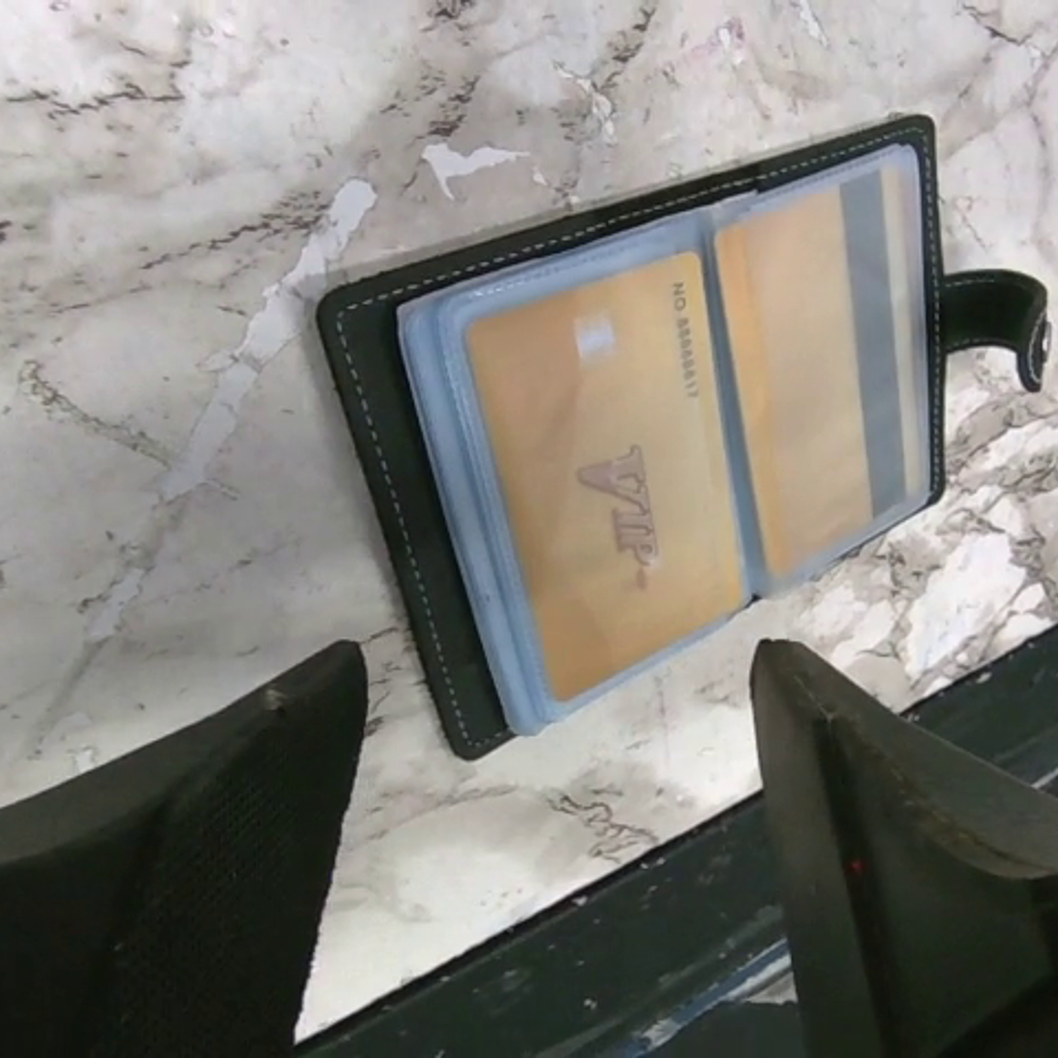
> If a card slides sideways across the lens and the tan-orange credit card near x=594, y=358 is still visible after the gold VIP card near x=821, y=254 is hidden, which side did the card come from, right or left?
right
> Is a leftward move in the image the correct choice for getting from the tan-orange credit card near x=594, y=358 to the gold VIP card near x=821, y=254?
no
